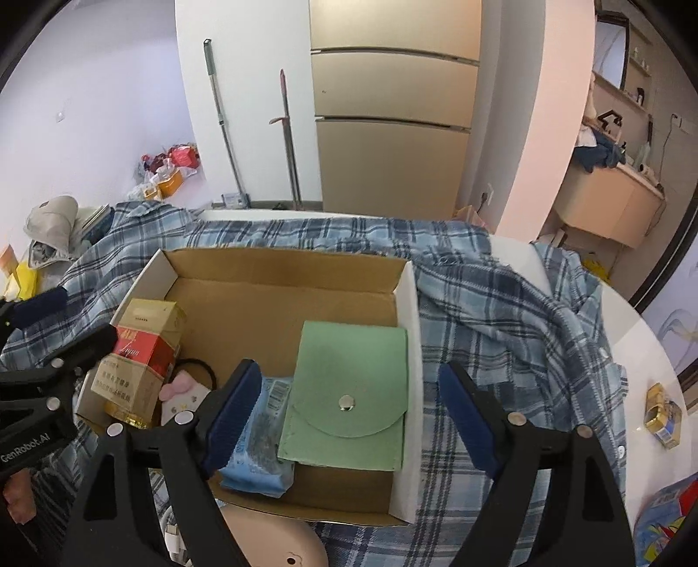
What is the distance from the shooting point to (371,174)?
892 millimetres

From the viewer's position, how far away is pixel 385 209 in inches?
39.31

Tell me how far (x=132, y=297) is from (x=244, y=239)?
14.3 cm

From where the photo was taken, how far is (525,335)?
185 millimetres

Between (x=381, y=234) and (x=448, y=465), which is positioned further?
(x=381, y=234)

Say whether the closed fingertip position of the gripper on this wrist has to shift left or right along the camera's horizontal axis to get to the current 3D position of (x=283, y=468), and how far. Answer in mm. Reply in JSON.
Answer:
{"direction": "left", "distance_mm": 37}

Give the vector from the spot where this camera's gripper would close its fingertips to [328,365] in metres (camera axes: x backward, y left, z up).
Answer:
(-0.032, 0.013, -0.010)

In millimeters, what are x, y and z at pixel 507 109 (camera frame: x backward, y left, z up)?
(-812, -697, 795)

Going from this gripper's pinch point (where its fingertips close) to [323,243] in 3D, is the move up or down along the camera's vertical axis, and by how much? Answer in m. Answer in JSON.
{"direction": "up", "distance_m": 0.086}

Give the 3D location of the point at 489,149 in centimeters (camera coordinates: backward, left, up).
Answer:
(-107.1, -70.8, 70.8)

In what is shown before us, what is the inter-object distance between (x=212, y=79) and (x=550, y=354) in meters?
1.728

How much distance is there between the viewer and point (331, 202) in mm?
1011

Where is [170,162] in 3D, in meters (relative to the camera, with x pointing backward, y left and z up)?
(-1.961, 1.715, 1.243)

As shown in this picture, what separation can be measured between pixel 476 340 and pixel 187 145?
333.5cm

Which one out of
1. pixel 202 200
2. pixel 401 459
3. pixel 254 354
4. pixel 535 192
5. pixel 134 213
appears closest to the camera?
pixel 401 459

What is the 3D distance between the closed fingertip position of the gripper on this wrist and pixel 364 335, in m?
0.048

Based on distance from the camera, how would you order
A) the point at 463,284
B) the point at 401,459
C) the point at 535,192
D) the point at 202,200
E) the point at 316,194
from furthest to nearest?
the point at 202,200 → the point at 316,194 → the point at 535,192 → the point at 463,284 → the point at 401,459

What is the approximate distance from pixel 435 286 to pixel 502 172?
3.541 ft

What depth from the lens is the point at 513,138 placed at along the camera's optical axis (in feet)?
2.682

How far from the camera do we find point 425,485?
5.28 inches

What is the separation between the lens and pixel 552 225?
1319 millimetres

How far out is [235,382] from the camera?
9.1 centimetres

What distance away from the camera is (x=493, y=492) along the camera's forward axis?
4.3 cm

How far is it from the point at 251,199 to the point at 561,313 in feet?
5.913

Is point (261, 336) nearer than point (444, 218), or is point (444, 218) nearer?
point (261, 336)

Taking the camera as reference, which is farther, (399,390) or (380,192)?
(380,192)

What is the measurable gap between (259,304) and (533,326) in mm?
233
